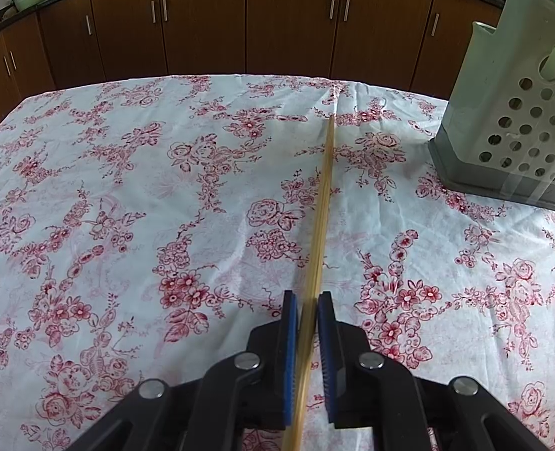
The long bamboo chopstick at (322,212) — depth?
About 16.1 centimetres.
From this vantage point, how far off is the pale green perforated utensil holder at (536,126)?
About 13.1 centimetres.
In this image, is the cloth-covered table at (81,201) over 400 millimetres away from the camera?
No.
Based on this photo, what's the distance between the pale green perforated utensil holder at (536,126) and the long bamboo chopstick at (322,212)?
About 14.7 centimetres.
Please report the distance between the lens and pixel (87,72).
About 124.0 centimetres.
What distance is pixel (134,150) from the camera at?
About 19.8 centimetres.
